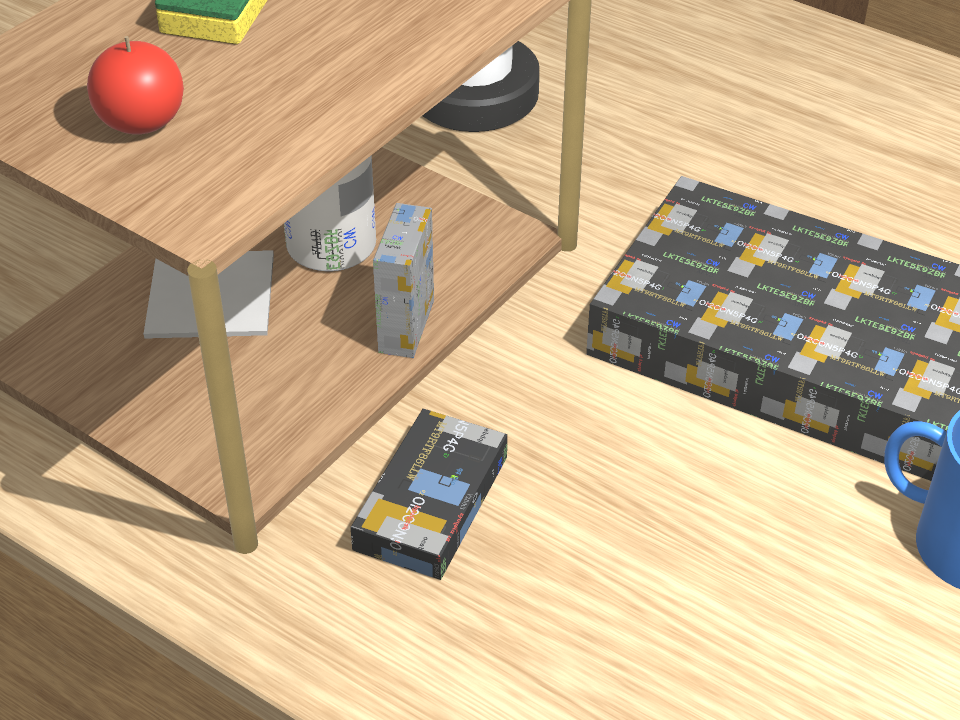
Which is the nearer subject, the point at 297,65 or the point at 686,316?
the point at 297,65

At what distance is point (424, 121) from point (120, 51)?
0.50 meters

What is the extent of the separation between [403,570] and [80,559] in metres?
0.22

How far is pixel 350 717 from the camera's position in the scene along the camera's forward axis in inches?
39.72

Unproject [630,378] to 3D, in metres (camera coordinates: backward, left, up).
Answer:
(-1.224, -0.116, -0.014)

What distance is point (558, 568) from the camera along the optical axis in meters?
1.09

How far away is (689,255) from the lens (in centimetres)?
124.1

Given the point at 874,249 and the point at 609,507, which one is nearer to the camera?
the point at 609,507

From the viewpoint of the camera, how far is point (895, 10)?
2.98 metres

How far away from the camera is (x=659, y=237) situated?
4.123ft

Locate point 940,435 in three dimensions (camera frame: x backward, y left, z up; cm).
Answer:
(-106.0, -30.6, -5.0)

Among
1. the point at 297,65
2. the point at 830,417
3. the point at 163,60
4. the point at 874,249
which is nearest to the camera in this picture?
the point at 163,60

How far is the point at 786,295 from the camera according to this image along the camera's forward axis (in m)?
1.21

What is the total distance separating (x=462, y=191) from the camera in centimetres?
136.5

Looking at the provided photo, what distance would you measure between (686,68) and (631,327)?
1.369 feet

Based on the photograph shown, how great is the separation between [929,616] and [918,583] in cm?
2.8

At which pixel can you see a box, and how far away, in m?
(404, 280), 1.164 m

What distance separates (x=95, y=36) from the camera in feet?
3.60
